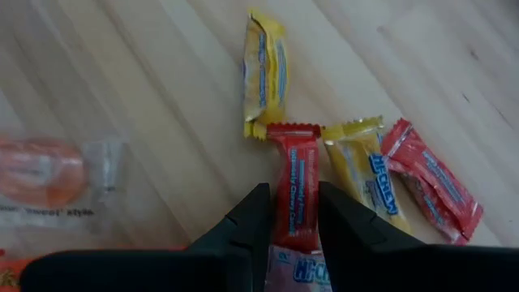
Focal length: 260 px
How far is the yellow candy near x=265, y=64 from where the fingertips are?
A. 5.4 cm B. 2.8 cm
A. 5.4 cm
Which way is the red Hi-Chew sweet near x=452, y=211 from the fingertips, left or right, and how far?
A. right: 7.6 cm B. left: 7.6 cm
A. right: 7.6 cm
